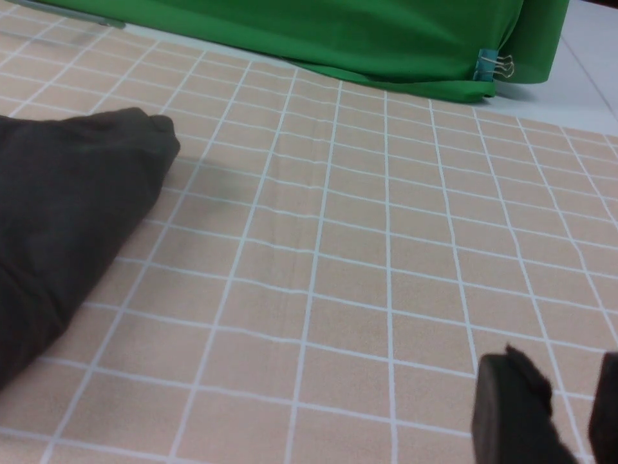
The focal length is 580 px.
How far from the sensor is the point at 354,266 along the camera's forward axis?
1.229ft

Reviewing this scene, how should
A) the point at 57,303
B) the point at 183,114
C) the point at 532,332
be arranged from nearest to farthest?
the point at 57,303 < the point at 532,332 < the point at 183,114

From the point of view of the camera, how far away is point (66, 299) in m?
0.276

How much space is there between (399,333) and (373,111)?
29.9 cm

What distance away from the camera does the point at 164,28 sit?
2.135 ft

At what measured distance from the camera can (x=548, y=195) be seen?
48.7cm

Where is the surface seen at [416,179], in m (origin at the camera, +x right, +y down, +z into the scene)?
(0.088, -0.043, 0.471)

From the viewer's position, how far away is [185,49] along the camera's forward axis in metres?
0.620

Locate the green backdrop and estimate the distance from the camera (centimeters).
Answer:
[306,33], 63.8 centimeters

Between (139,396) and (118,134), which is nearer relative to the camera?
(139,396)

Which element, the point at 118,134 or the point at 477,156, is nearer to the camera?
the point at 118,134

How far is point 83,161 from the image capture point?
1.101ft

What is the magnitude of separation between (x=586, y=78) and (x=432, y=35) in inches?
10.94

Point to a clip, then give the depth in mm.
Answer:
(492, 64), 621 mm

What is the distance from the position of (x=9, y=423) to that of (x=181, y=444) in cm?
7.3

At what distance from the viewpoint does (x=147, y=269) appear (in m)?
0.343

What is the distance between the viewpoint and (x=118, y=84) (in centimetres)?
52.3

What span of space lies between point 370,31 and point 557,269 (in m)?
0.344

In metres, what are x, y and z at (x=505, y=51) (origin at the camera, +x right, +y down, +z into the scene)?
(0.215, -0.197, 0.632)
